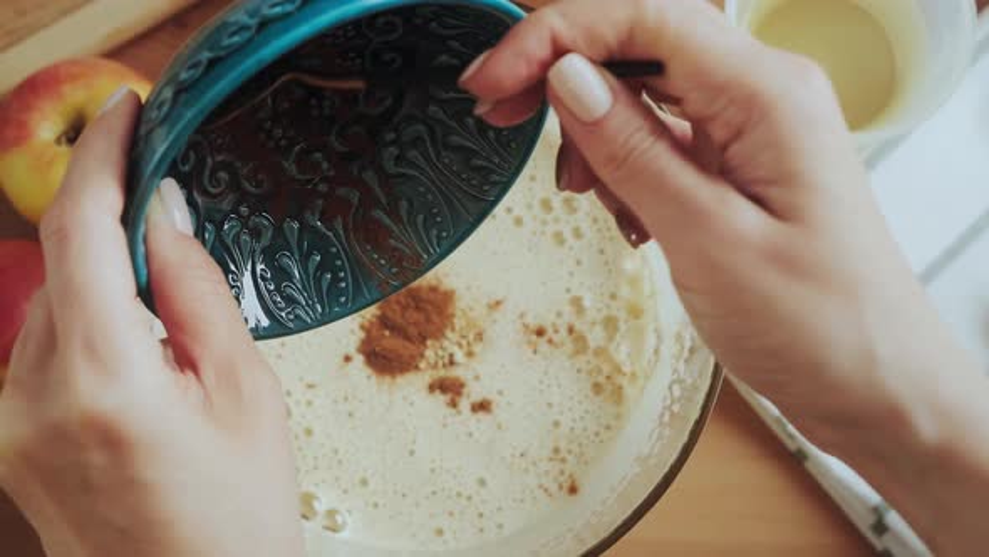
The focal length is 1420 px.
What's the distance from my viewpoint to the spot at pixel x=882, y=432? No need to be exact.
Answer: approx. 36 cm
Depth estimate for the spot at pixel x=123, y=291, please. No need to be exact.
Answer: approx. 31 cm
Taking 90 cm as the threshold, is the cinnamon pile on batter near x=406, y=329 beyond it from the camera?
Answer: nope
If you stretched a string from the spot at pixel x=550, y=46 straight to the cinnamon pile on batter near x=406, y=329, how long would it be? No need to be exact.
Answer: approx. 14 cm
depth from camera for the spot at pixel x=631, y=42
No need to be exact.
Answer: approx. 34 cm
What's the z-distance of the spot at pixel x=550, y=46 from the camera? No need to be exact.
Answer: approx. 34 cm
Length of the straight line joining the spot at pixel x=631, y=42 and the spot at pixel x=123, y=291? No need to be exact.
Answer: approx. 13 cm
